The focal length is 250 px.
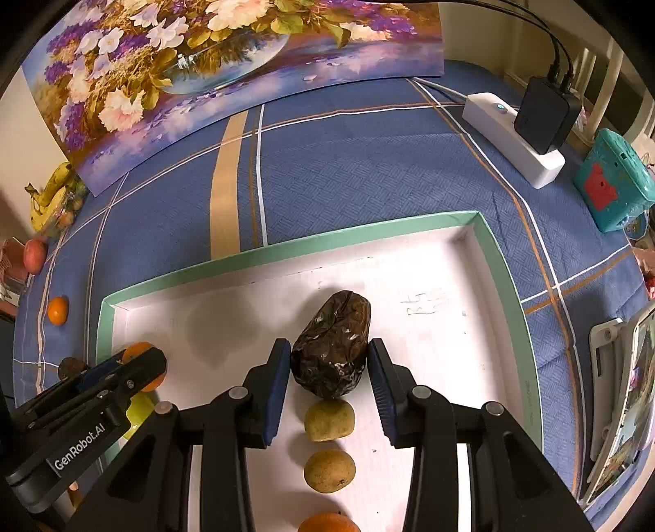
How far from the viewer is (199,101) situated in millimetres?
227

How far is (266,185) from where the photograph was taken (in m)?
0.185

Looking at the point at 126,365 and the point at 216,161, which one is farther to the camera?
the point at 216,161

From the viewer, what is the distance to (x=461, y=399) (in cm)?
11.5

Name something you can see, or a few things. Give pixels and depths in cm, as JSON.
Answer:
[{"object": "power strip", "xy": [512, 137], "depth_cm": 15.1}, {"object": "big dark wrinkled date", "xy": [332, 344], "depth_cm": 10.9}]

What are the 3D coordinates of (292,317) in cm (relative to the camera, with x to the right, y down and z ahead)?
(-2.0, 2.2, 14.9)

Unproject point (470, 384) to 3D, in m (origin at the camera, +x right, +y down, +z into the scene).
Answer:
(0.082, 0.059, 0.117)

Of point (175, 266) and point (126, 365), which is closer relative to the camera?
point (126, 365)

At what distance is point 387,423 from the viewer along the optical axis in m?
0.073

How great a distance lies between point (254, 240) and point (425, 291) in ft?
0.392

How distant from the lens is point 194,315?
0.525 ft

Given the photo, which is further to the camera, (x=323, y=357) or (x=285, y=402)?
(x=285, y=402)

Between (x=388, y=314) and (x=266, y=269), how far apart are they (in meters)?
0.078

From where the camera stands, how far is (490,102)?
0.538 ft

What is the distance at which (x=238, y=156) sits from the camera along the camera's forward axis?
0.208m

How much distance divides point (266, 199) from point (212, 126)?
0.186 m

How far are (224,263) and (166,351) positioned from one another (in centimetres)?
8.6

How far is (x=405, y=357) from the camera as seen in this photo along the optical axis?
0.130 m
